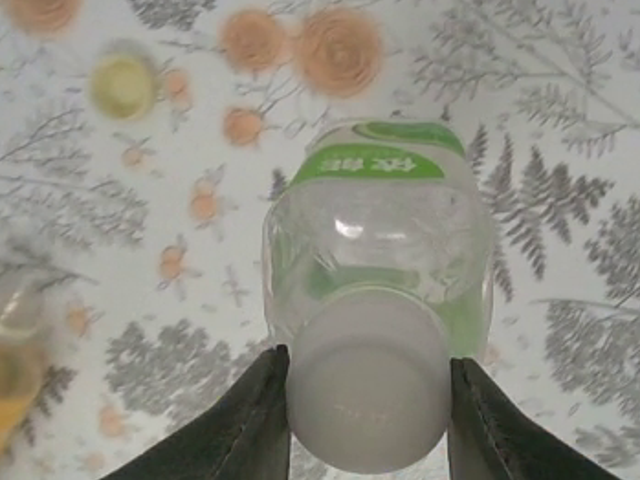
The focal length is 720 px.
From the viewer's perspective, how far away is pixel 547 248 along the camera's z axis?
0.328 metres

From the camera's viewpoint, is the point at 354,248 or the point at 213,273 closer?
the point at 354,248

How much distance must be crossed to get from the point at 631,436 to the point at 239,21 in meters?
0.272

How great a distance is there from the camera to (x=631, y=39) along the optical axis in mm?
306

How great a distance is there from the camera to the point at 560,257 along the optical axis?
0.327 metres

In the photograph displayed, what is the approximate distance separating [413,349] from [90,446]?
0.315 metres

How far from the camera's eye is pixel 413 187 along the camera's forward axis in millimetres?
186

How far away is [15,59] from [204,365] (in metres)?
0.177

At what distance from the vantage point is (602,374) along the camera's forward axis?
332mm

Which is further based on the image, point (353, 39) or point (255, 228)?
point (255, 228)

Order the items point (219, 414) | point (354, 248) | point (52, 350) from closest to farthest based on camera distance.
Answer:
point (219, 414) < point (354, 248) < point (52, 350)

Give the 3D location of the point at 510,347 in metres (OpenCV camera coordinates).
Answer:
(0.092, 0.052, 0.339)

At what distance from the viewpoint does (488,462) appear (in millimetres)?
88

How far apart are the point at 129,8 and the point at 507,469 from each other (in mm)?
322

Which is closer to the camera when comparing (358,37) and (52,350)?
(358,37)

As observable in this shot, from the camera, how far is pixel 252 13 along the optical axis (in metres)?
0.340

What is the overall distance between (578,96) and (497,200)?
5.8 cm

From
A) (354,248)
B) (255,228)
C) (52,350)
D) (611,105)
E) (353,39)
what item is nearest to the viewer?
(354,248)

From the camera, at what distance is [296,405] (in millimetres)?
137

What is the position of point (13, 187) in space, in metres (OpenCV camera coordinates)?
(-0.155, -0.026, 0.382)

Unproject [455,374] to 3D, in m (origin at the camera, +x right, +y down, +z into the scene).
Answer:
(0.025, 0.025, 0.131)

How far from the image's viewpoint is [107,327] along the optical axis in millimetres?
384

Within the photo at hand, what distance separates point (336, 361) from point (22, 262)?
0.983 feet
